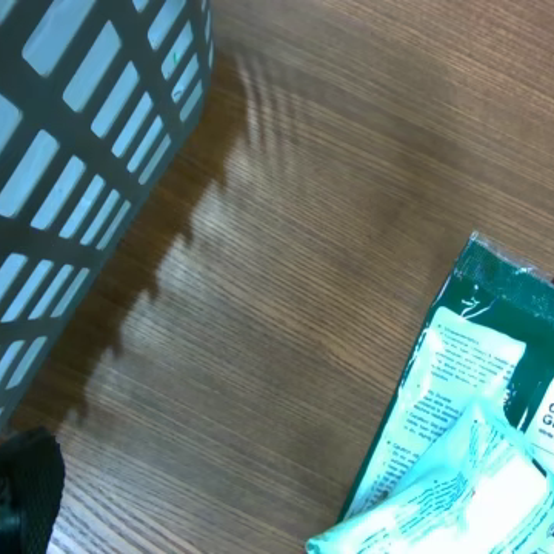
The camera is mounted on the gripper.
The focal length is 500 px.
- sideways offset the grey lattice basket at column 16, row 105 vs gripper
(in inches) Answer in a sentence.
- The left-right offset of the grey lattice basket at column 16, row 105 with respect to the end effector is 2.9 inches left.
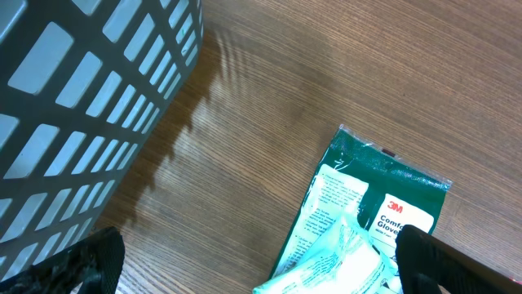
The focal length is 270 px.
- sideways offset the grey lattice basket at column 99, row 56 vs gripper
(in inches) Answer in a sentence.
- The left-right offset of the grey lattice basket at column 99, row 56 with respect to the end effector is 2.9 inches left.
